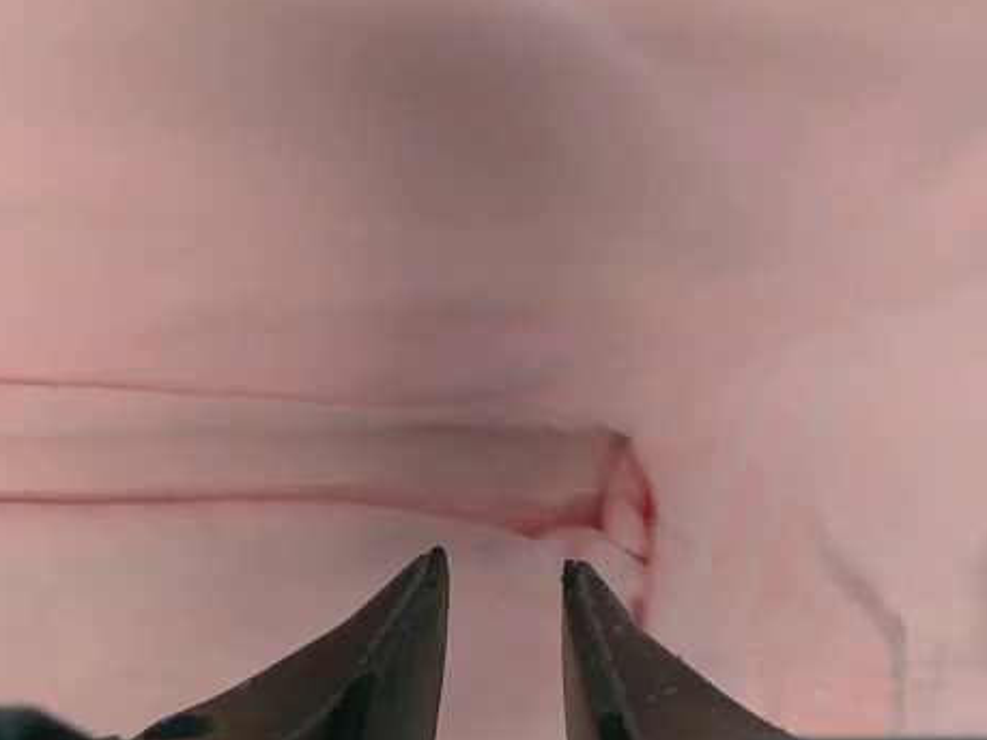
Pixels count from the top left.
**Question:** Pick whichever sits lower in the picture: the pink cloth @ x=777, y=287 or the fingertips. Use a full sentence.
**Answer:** The fingertips are lower in the picture.

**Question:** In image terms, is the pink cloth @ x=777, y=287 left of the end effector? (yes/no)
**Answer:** no

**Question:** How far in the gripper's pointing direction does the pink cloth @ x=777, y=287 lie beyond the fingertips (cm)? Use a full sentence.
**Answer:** Depth-wise, along the approach, the pink cloth @ x=777, y=287 lies in front of the fingers by 8.0 centimeters.

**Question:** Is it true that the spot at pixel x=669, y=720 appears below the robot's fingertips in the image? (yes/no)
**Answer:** Yes.

